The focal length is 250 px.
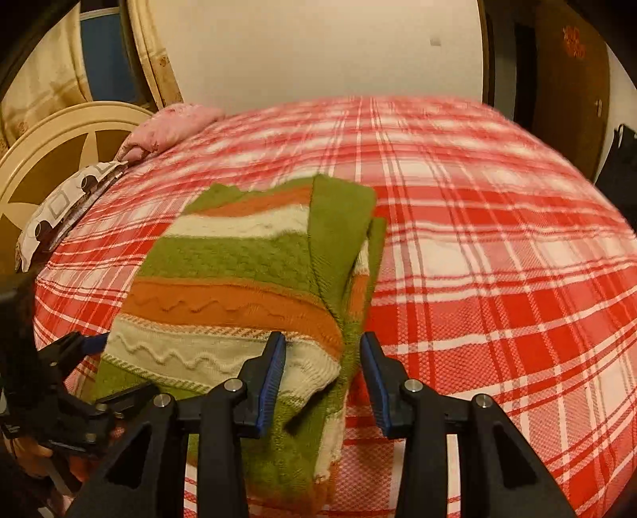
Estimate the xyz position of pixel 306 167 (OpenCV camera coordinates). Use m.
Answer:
(-0.021, -0.151, 0.333)

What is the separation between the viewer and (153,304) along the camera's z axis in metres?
0.149

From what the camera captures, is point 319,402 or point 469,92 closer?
point 319,402

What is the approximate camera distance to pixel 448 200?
0.237 m

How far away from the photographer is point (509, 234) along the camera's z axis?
19.1 cm

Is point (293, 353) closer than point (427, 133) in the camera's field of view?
Yes

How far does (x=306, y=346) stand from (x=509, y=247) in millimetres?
205

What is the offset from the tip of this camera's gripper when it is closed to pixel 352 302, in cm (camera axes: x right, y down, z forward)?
(2.0, -1.6, 3.2)

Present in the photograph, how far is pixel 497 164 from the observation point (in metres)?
0.294

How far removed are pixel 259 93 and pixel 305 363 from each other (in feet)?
6.125

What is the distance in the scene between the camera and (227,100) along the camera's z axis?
1343 mm

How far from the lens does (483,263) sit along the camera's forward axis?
0.573 feet

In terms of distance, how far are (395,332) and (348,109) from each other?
28.87 inches

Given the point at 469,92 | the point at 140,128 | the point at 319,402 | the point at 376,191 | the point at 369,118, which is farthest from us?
the point at 469,92

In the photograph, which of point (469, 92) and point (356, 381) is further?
point (469, 92)

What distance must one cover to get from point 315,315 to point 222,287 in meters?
0.065

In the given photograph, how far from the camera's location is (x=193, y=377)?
0.122 metres

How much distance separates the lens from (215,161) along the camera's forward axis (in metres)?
0.450

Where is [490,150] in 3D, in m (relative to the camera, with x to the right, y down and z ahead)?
(0.319, -0.227, 0.334)

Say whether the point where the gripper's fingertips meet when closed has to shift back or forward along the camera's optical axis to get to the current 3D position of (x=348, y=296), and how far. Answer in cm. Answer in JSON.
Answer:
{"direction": "forward", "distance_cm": 3.5}

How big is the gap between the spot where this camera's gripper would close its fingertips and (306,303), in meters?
0.025

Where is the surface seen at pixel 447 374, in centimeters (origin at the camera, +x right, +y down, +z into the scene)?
(7.6, 6.2, 12.3)

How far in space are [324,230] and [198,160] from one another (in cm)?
48.9

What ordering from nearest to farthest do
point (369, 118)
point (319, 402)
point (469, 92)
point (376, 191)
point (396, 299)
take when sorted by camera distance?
point (319, 402)
point (396, 299)
point (376, 191)
point (369, 118)
point (469, 92)

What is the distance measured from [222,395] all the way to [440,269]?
0.173 m

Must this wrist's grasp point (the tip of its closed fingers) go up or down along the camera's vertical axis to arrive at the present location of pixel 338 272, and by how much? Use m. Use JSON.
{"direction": "up", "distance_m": 0.036}

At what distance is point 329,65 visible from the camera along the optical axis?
4.121 feet
